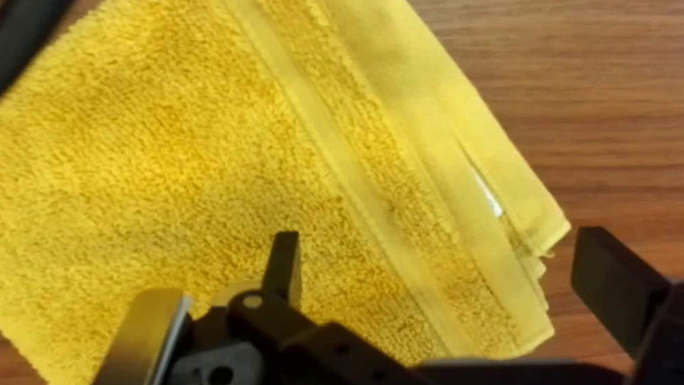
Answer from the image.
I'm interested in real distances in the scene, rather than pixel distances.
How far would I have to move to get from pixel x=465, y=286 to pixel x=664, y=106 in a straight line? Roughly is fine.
12 cm.
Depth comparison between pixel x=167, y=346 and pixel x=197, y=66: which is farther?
Pixel x=197, y=66.
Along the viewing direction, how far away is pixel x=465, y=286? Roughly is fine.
20 cm.
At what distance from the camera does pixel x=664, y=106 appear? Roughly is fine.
21 cm.
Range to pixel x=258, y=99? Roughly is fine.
19 cm.
